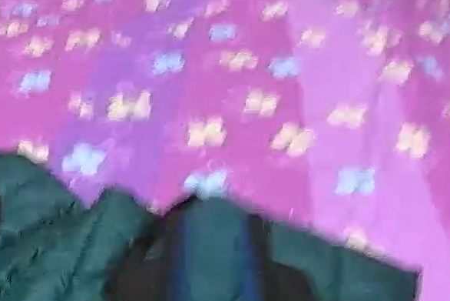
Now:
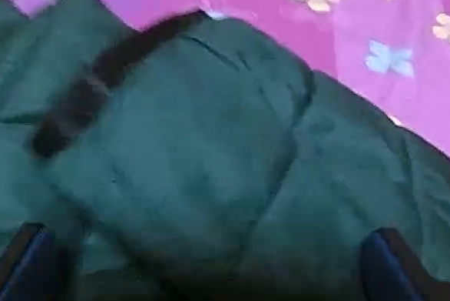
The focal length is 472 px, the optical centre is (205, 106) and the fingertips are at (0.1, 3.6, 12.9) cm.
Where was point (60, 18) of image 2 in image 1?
[106, 209]
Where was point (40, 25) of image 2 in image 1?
[94, 215]
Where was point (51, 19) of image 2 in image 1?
[101, 211]
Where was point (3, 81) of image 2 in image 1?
[79, 255]
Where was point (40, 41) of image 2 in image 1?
[96, 226]
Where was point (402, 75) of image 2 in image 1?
[365, 193]
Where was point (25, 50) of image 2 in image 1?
[88, 233]
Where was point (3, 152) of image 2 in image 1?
[84, 297]
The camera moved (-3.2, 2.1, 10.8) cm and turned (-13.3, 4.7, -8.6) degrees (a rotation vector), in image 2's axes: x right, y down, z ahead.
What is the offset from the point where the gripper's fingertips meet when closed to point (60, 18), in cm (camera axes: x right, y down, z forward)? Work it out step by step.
Match in image 1: (106, 209)
Lens distortion: too large to triangulate
Depth ≈ 16.9 cm
Right of the camera ≈ -5.5 cm
Down from the camera ≈ -3.3 cm
Offset = (right, down, depth) − fingertips = (-5.5, -3.3, 16.9) − (0.1, 3.6, 12.9) = (-5.6, -6.9, 4.0) cm
Between the fingers? no
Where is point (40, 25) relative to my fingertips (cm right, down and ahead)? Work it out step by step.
Match in image 1: (94, 215)
Lens distortion: too large to triangulate
Depth ≈ 16.7 cm
Right of the camera ≈ -6.2 cm
Down from the camera ≈ -3.0 cm
Offset = (right, down, depth) − fingertips = (-6.2, -3.0, 16.7) − (0.1, 3.6, 12.9) = (-6.3, -6.6, 3.8) cm
Between the fingers? no
